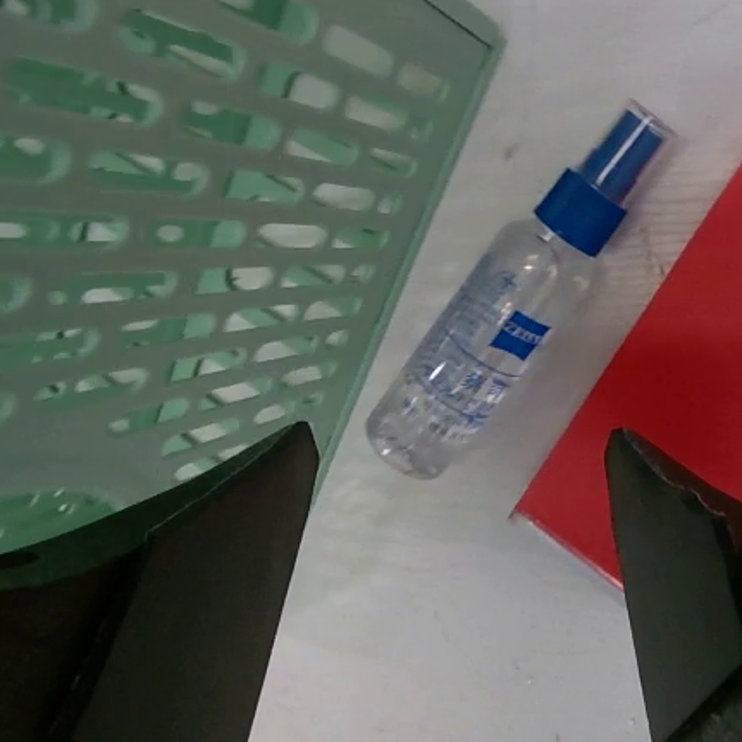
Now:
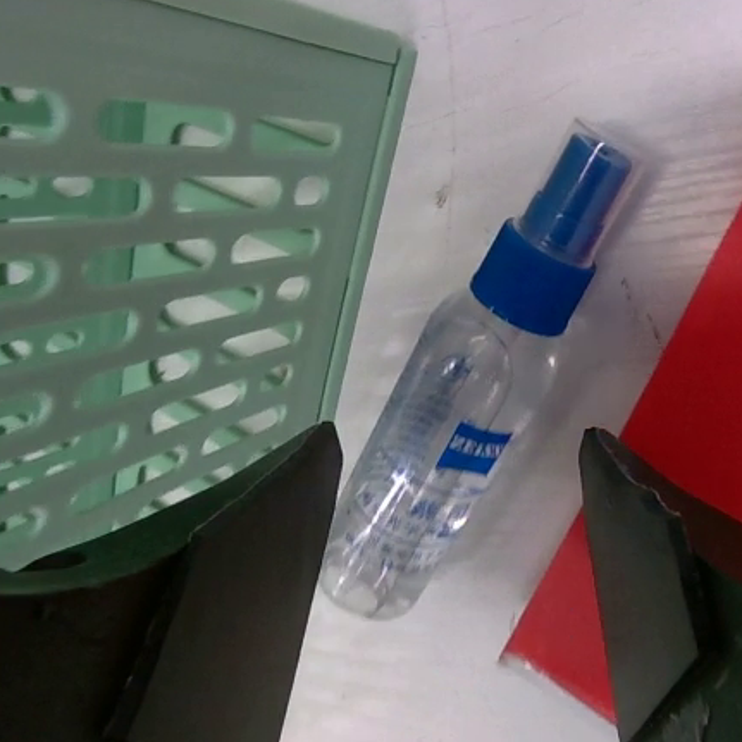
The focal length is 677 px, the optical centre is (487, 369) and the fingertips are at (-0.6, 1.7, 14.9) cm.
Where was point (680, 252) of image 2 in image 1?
[685, 210]
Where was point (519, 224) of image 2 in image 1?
[578, 169]
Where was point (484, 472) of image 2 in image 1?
[523, 357]
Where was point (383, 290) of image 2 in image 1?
[450, 220]
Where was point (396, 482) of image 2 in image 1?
[454, 359]
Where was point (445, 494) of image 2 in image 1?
[491, 370]
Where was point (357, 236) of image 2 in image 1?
[438, 172]
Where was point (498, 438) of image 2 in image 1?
[540, 328]
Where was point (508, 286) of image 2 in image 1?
[565, 212]
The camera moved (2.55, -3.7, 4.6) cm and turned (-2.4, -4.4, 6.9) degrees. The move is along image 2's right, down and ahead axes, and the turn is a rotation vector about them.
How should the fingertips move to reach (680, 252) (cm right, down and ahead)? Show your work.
Match in image 1: (685, 210)
Lens distortion: small
With the camera's turn undone = (685, 210) rotated by (2.4, 4.4, -6.9) degrees = (722, 149)
Parallax in y = 149 - 252 = -103 px
Pixels from centre = 149 - 369 = -220 px
Depth = (focal length · move down - pixels from centre · move ahead) / parallax = (677 · (-3.7) - (-220) · 4.6) / (-103) = (-2504.9 - (-1012)) / (-103) = -1492.9 / (-103) = 14.5 cm
Right of the camera = (x - centre x) · depth / focal length = (680 - 487) · 14.5 / 677 = 4.1 cm
Down from the camera = (y - centre y) · depth / focal length = (252 - 369) · 14.5 / 677 = -2.5 cm
Offset = (right, down, depth) - fingertips = (4.1, -2.5, 14.5) - (-0.6, 1.7, 14.9) = (4.7, -4.2, -0.4) cm
Would the fingertips close on that exact spot? no
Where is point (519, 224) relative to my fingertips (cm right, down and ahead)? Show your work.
Match in image 1: (578, 169)
Lens distortion: small
With the camera's turn undone = (578, 169) rotated by (2.4, 4.4, -6.9) degrees = (606, 122)
Parallax in y = 122 - 224 = -102 px
Pixels from centre = 122 - 369 = -247 px
Depth = (focal length · move down - pixels from centre · move ahead) / parallax = (677 · (-3.7) - (-247) · 4.6) / (-102) = (-2504.9 - (-1136.2)) / (-102) = -1368.7 / (-102) = 13.4 cm
Right of the camera = (x - centre x) · depth / focal length = (519 - 487) · 13.4 / 677 = 0.6 cm
Down from the camera = (y - centre y) · depth / focal length = (224 - 369) · 13.4 / 677 = -2.9 cm
Offset = (right, down, depth) - fingertips = (0.6, -2.9, 13.4) - (-0.6, 1.7, 14.9) = (1.2, -4.6, -1.5) cm
Would the fingertips close on that exact spot? no
